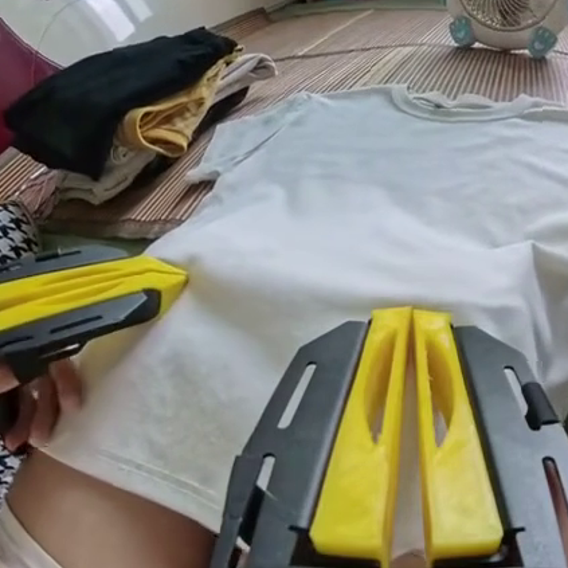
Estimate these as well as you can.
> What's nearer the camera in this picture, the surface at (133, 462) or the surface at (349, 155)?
surface at (133, 462)
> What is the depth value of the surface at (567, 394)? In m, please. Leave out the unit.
0.212
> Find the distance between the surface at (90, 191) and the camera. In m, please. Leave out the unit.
0.567
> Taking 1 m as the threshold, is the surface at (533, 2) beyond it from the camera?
No.
